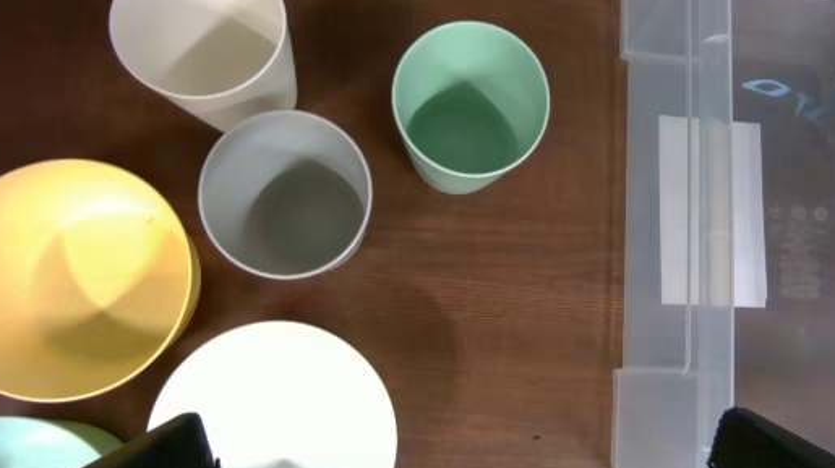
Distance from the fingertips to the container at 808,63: 402 mm.
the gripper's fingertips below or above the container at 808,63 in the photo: Below.
